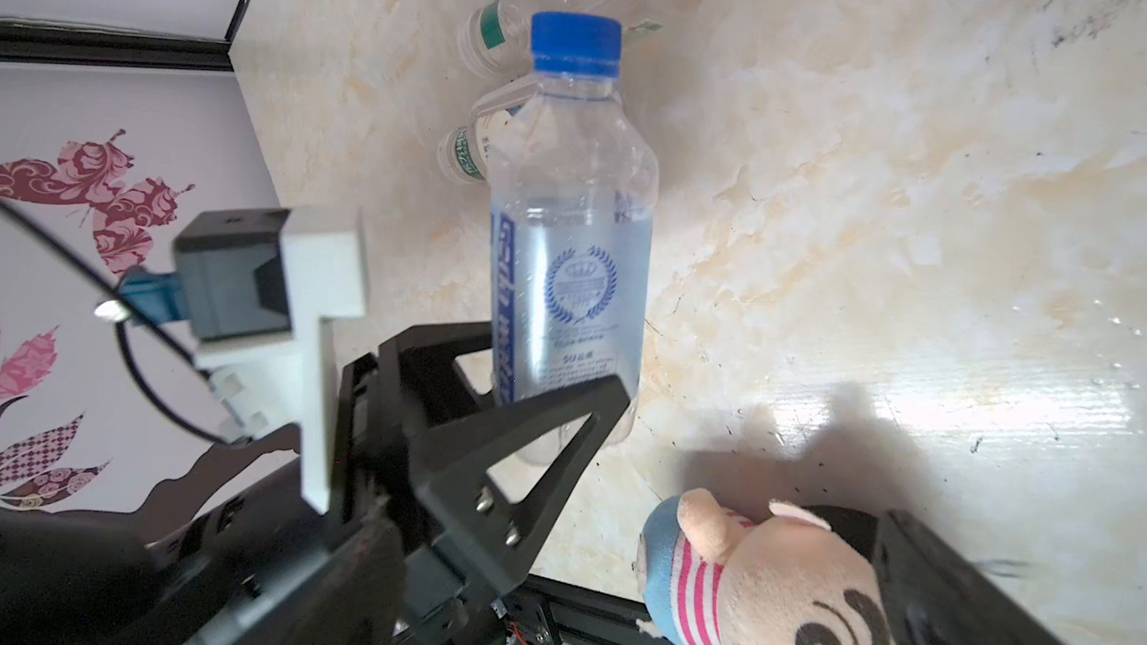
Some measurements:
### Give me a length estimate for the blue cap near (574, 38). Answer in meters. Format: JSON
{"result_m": 0.029}

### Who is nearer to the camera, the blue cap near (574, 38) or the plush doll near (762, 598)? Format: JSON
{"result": "blue cap"}

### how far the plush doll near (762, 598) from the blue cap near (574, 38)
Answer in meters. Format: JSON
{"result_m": 0.243}

